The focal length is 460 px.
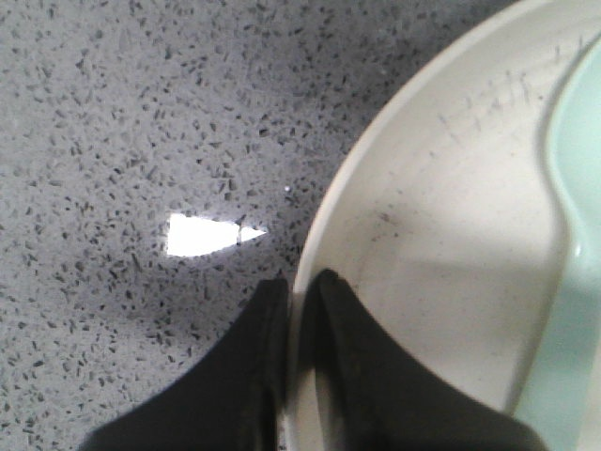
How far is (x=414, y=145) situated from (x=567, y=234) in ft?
0.172

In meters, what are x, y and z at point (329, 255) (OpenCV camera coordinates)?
(0.008, 0.014, 0.129)

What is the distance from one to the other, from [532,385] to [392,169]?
3.11 inches

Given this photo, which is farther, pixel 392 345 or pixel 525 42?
pixel 525 42

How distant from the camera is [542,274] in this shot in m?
0.135

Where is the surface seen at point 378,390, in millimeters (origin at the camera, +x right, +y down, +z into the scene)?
(12, 28, 70)

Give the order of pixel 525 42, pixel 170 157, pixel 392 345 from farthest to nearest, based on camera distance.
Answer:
pixel 170 157 → pixel 525 42 → pixel 392 345

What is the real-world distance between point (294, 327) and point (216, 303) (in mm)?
33

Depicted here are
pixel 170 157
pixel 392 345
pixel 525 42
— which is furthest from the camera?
pixel 170 157

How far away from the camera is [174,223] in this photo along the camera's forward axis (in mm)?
139

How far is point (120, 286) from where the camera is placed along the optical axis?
0.142 m

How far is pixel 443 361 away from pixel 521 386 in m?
0.025

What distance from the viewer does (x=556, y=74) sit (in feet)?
0.406

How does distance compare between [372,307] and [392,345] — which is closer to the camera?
[392,345]

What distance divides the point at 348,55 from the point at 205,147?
0.049 metres

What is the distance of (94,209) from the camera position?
0.140 metres

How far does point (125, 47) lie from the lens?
0.135m

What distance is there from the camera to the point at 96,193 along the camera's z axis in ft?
0.459

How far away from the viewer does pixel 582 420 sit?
13.8 centimetres

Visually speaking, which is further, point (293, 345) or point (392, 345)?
point (293, 345)

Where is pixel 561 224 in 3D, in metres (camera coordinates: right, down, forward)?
(0.074, 0.006, 0.133)

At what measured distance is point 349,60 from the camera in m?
0.131

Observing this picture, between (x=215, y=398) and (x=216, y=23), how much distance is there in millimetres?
104
